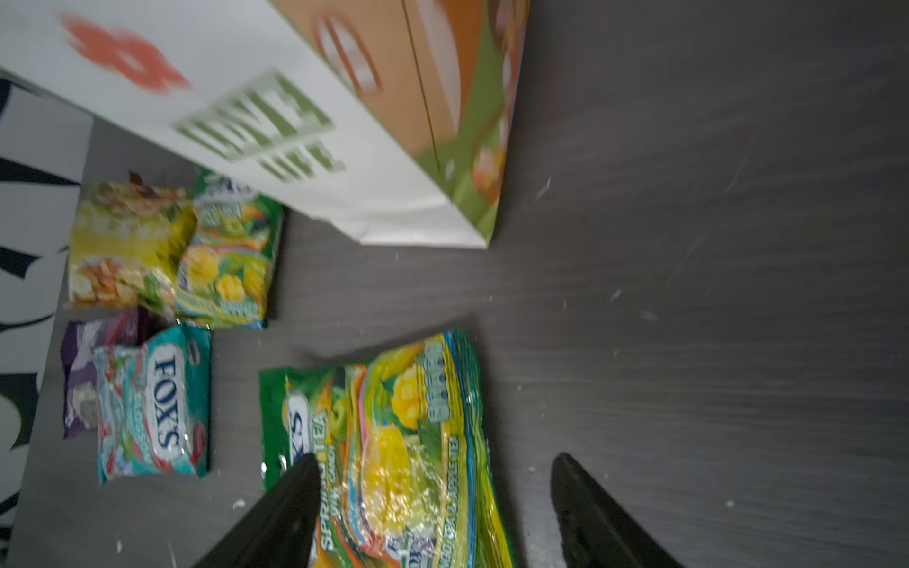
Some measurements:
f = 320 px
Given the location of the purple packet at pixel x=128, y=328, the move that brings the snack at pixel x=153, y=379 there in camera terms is 0.087 m left, 0.036 m up and 0.066 m forward.
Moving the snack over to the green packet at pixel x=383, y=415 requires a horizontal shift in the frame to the right.
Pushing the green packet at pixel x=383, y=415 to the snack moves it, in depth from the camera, farther
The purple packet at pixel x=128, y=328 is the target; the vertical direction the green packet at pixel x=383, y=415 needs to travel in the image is up.
